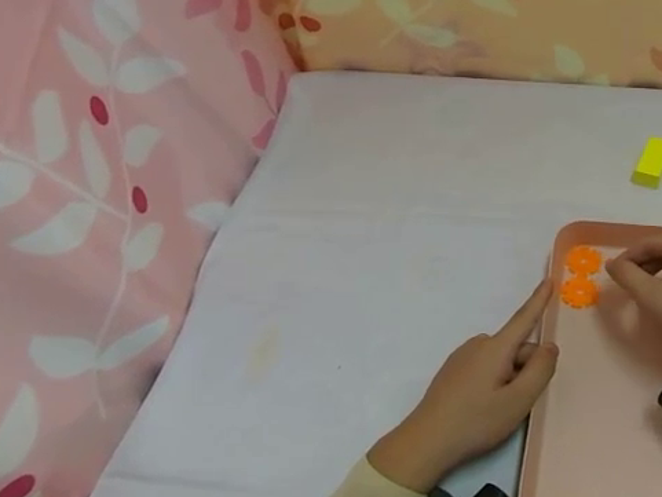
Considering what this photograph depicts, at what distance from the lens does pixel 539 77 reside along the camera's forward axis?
2.183 feet

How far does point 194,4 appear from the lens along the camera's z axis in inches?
22.53

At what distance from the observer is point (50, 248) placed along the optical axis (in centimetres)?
48.4

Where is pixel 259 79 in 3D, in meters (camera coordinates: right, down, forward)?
(-0.071, -0.187, 0.676)

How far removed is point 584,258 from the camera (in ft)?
1.815

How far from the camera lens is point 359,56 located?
742 millimetres

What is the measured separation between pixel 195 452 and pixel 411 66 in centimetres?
47.0

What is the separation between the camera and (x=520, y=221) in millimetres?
589

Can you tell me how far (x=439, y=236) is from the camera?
0.607m

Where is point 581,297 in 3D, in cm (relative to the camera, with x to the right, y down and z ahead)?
(21.0, 5.1, 53.5)

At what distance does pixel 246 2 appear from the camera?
65.5 centimetres

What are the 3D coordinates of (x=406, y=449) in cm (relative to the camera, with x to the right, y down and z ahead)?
(5.2, 15.0, 46.4)

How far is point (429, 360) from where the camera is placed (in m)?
0.567
